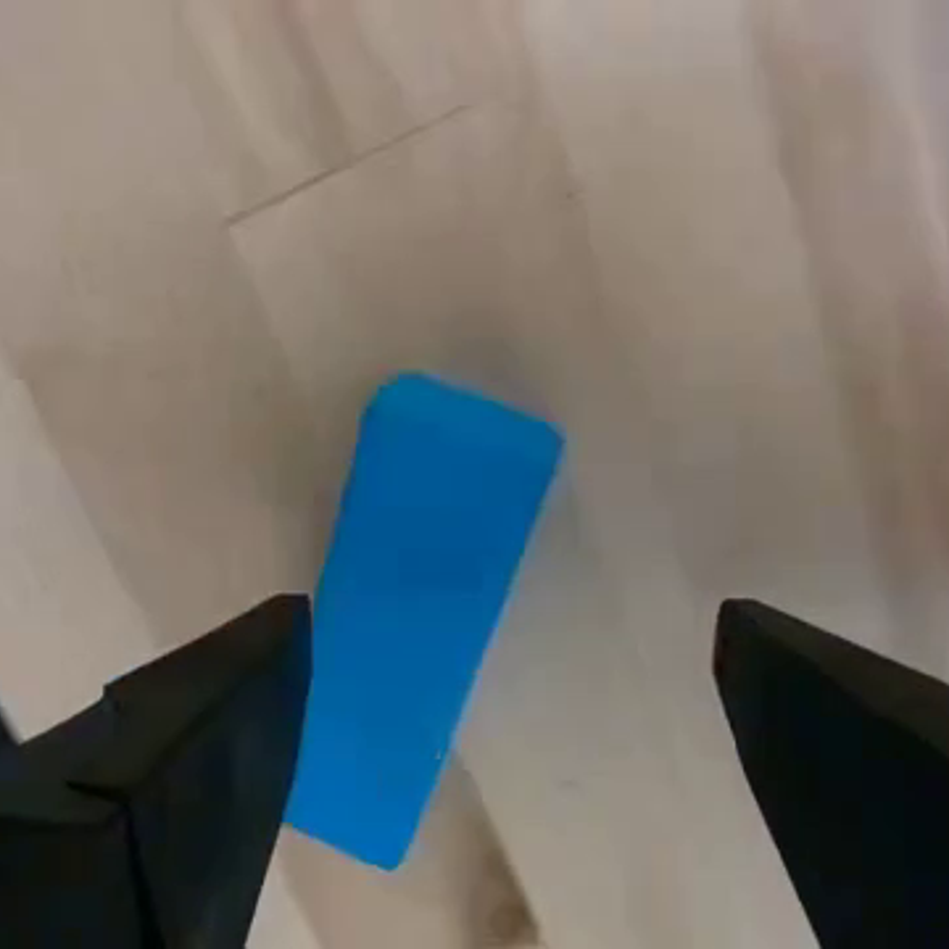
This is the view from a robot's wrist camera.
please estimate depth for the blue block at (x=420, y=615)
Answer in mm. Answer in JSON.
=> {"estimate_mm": 113}
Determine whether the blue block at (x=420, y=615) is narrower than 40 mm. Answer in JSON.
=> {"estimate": true}
